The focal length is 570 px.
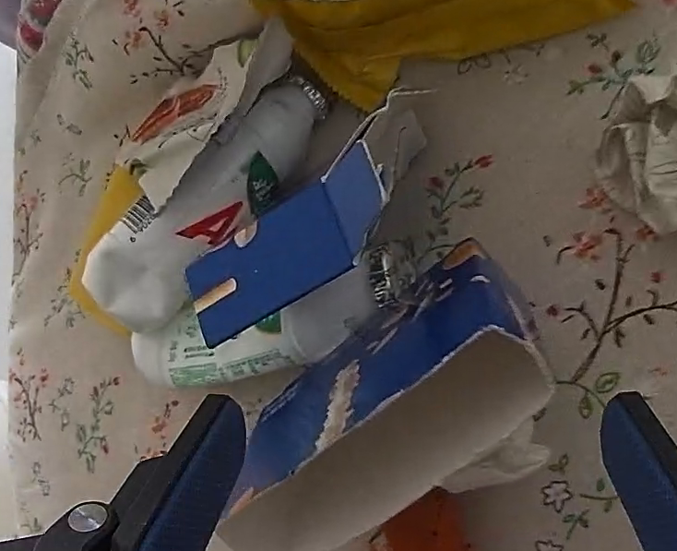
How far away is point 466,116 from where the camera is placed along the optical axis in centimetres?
19.8

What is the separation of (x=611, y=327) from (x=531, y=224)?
42 millimetres

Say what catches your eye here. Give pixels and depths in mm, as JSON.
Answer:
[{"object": "smaller blue box", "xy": [284, 264], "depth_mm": 136}, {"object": "torn blue carton", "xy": [395, 407], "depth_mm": 113}]

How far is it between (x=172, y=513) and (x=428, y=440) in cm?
5.4

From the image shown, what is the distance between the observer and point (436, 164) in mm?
199

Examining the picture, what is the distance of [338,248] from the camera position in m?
0.131

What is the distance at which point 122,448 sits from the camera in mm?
253

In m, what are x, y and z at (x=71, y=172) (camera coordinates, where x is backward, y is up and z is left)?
(-0.321, 0.061, 0.167)

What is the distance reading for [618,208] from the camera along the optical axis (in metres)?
0.160

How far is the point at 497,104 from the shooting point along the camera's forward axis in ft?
0.631

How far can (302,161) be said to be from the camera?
22.6cm

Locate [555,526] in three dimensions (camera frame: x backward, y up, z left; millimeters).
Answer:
(-147, -75, -61)

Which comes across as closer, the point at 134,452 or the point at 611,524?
the point at 611,524

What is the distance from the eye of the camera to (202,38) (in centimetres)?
21.4

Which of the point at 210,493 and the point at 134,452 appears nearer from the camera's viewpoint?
the point at 210,493

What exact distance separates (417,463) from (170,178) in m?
0.124

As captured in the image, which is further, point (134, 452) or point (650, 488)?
point (134, 452)

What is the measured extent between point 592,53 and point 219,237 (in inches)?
5.85
